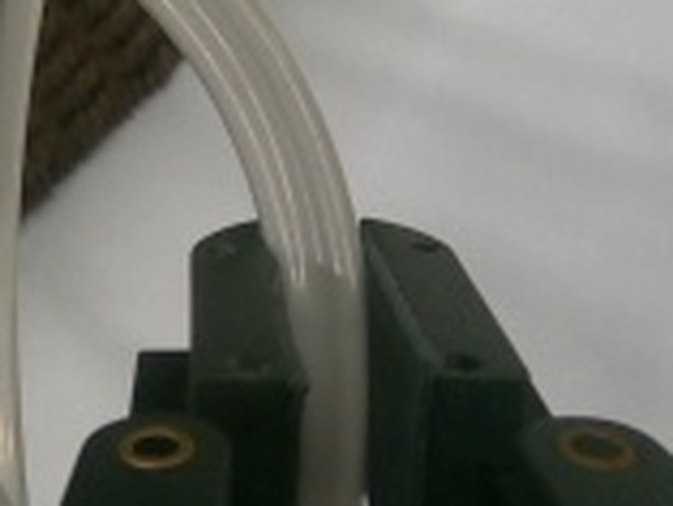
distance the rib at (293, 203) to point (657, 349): 14 cm
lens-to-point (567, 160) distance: 24 cm
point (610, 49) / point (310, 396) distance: 19 cm
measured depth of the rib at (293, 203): 10 cm
